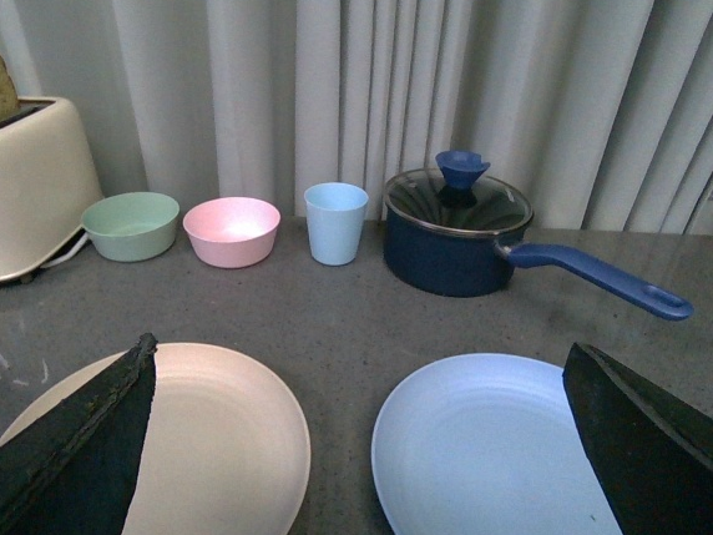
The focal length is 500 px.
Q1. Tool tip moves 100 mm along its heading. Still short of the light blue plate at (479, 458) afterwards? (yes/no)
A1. Yes.

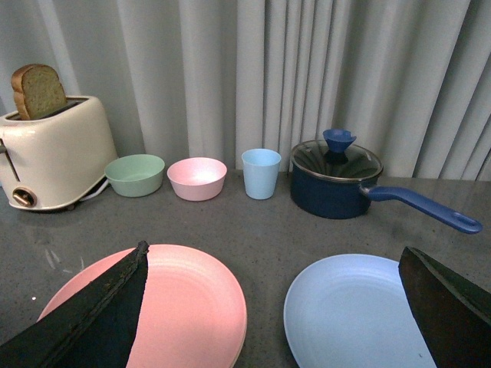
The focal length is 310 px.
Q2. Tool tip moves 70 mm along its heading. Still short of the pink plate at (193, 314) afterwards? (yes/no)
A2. Yes.

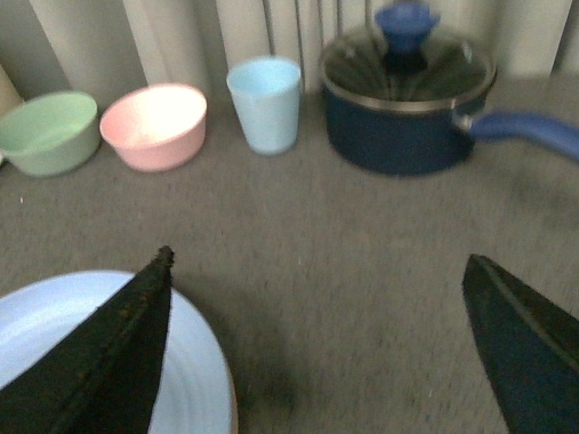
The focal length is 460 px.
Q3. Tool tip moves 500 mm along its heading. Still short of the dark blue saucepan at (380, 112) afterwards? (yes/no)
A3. No.

